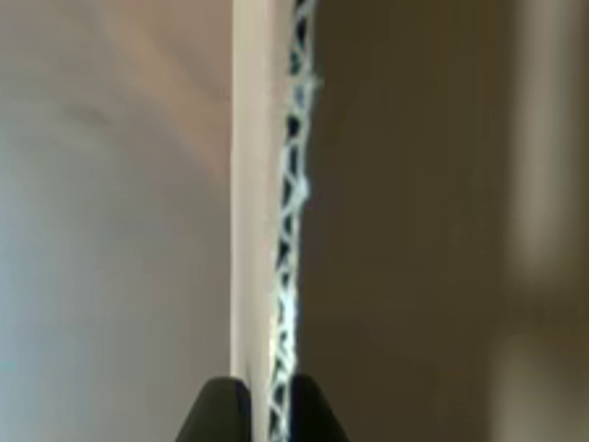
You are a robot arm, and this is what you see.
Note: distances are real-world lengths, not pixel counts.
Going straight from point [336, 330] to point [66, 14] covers 13.4 centimeters.
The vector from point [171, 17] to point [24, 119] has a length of 5.5 centimeters.
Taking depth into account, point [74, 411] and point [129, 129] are 8.6 centimeters apart.
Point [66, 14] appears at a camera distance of 25.3 centimeters.
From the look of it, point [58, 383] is 25.5 centimeters from the camera.
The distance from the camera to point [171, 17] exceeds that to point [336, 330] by 7.0 centimeters.
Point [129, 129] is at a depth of 25.7 centimeters.
